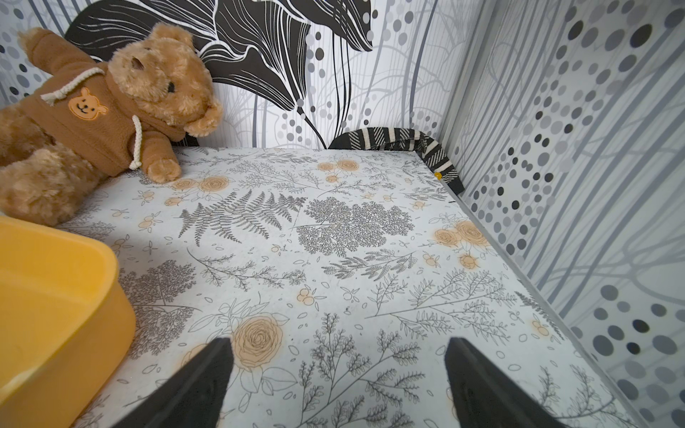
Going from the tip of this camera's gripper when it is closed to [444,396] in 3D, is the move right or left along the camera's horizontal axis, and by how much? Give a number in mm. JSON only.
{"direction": "right", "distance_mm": 76}

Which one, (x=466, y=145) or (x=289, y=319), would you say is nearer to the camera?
(x=289, y=319)

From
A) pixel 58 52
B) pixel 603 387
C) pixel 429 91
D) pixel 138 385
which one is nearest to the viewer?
pixel 138 385

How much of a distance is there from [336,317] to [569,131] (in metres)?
0.330

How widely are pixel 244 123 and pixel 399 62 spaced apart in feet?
0.963

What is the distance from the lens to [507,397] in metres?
0.064

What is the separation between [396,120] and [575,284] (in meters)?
0.352

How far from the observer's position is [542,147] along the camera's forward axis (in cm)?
31.1

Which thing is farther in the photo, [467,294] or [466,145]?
[466,145]

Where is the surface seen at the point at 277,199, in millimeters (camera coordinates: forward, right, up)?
(337, -87, 19)

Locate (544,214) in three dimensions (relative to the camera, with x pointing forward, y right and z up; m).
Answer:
(0.309, 0.265, -0.001)

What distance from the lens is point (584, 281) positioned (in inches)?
10.42

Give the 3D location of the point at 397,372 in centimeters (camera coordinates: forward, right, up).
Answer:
(18.4, 4.5, -11.4)

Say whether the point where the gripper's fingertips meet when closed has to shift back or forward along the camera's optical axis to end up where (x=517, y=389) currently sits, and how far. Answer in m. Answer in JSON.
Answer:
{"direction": "back", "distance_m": 0.028}

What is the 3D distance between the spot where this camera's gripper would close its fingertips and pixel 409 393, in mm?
118

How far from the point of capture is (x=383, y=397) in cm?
17.2

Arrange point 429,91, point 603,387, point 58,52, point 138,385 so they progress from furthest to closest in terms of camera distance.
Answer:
1. point 429,91
2. point 58,52
3. point 603,387
4. point 138,385

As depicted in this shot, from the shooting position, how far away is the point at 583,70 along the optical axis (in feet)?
0.871

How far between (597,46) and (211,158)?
519 millimetres

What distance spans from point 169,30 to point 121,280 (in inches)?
13.25

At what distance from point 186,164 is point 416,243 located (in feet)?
1.206

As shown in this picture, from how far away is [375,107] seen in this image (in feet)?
1.487

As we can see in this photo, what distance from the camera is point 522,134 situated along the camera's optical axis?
0.340 metres

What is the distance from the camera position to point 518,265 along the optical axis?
0.347 meters

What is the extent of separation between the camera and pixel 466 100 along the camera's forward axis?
45.5 cm

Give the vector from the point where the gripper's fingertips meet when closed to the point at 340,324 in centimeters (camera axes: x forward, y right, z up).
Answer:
(11.4, 0.1, -3.9)

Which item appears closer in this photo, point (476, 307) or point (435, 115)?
point (476, 307)
